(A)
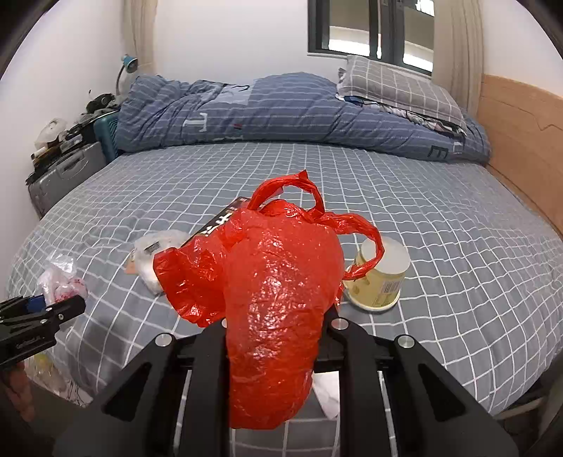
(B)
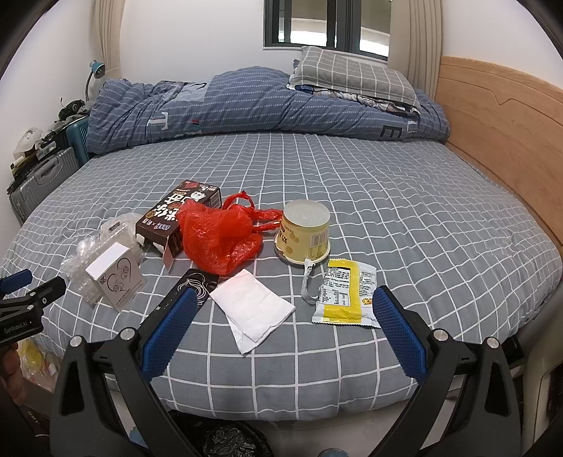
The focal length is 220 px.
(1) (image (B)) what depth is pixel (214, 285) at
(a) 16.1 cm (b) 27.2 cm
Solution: (b)
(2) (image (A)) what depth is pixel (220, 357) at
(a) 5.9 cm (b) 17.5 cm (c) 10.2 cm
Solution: (a)
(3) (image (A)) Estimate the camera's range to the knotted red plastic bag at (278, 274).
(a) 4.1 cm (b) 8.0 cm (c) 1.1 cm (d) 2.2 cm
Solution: (b)
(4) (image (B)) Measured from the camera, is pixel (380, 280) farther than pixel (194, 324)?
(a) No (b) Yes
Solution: (b)
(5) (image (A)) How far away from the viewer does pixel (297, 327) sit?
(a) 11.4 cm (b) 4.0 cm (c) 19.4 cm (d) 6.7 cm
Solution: (d)
